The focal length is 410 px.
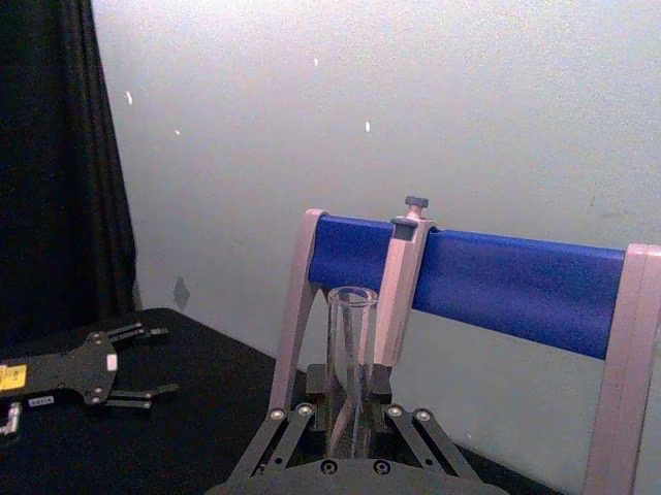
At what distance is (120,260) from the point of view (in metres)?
0.946

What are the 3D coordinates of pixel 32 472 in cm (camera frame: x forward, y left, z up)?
(42.3, 31.0, -23.6)

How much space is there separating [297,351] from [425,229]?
18.4 centimetres

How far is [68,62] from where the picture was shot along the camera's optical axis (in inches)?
33.90

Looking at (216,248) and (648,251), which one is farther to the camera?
(216,248)

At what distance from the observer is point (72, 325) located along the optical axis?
37.33 inches

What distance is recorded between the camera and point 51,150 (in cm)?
86.5

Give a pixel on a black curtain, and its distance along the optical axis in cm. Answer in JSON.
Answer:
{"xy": [62, 156], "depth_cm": 88.3}

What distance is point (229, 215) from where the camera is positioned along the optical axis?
693 mm

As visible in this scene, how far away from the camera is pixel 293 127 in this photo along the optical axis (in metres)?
0.559

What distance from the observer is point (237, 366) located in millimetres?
643

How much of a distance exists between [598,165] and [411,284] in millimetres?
187

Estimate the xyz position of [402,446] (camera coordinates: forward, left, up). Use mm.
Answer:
(126, -23, -62)

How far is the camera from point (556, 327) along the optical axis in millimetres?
262

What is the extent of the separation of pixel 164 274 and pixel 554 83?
79.9cm

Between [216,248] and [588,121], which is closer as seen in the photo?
[588,121]

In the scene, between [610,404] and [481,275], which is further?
[481,275]

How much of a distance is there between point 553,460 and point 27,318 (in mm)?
1001
